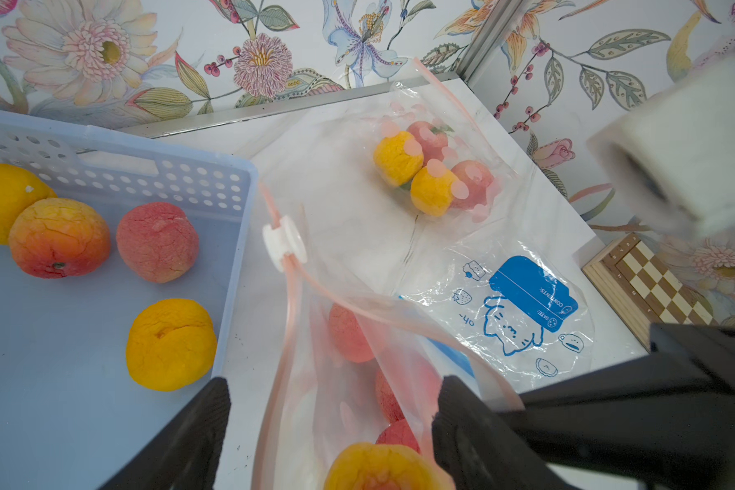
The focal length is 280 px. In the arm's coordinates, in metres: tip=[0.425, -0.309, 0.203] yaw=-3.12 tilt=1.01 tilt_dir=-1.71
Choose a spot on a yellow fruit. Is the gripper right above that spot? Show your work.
Yellow fruit: pixel (170, 350)
Where the gripper would land: (286, 400)
Offset right in the picture: about -0.090 m
Offset up in the picture: about 0.029 m
Picture right, in the arm's axes = (cos(yaw), sin(yaw)) = (cos(-3.12), sin(-3.12)) = (-1.000, -0.022)
Picture up, in the arm's axes = (-sin(yaw), cos(yaw)) = (0.022, -1.000)
Move = offset right * picture right + offset up * picture up = -0.090 * (-1.000, -0.022) + 0.029 * (0.022, -1.000) = (0.091, -0.027) m
New position = tip + move = (0.425, -0.309) + (0.091, -0.027) = (0.516, -0.336) m
Length of the move = sqrt(0.091^2 + (-0.027)^2) = 0.095 m
Lined up (within 0.02 m)? 0.095 >= 0.02, so no
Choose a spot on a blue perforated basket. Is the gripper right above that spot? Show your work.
Blue perforated basket: pixel (49, 416)
Where the gripper would land: (286, 400)
Offset right in the picture: about -0.178 m
Offset up in the picture: about -0.010 m
Picture right, in the arm's axes = (cos(yaw), sin(yaw)) = (cos(-3.12), sin(-3.12)) = (-1.000, -0.022)
Picture up, in the arm's axes = (-sin(yaw), cos(yaw)) = (0.022, -1.000)
Move = offset right * picture right + offset up * picture up = -0.178 * (-1.000, -0.022) + (-0.010) * (0.022, -1.000) = (0.178, 0.014) m
New position = tip + move = (0.425, -0.309) + (0.178, 0.014) = (0.603, -0.295) m
Length of the move = sqrt(0.178^2 + 0.014^2) = 0.179 m
Lined up (within 0.02 m)? 0.179 >= 0.02, so no
